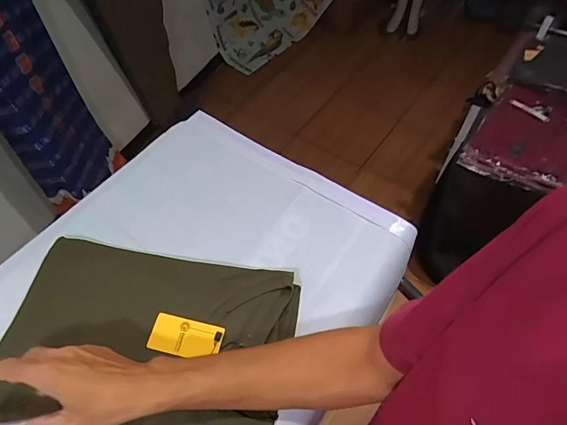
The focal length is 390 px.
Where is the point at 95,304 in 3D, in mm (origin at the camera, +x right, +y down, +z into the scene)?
(-252, 123, 507)

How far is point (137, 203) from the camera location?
0.602 meters

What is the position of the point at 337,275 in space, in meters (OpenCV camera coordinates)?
(0.071, 0.085, 0.535)

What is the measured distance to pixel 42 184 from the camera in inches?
54.75

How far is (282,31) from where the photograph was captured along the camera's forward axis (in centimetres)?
256.1

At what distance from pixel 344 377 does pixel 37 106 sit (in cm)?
137.8

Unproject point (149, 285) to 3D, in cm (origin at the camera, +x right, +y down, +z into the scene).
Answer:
(-18.2, 9.9, 52.2)

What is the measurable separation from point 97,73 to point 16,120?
0.658 meters

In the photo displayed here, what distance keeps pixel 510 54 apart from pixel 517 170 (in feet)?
1.416

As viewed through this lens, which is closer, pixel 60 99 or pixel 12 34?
pixel 12 34

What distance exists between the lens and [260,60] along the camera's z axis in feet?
8.021

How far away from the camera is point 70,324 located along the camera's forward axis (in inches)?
19.34

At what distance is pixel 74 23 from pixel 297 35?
1.455m

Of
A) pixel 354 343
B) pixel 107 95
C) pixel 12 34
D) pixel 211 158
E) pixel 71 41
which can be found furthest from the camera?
pixel 107 95

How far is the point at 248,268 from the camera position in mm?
536

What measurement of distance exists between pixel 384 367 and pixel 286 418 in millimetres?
134

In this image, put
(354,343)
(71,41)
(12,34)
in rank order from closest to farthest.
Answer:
(354,343) < (12,34) < (71,41)

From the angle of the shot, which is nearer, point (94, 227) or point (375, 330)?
point (375, 330)

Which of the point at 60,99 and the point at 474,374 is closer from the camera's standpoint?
the point at 474,374

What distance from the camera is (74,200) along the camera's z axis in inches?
55.88

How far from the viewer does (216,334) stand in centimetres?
47.5

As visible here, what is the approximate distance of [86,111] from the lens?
1570 mm

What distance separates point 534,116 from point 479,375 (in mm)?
1281
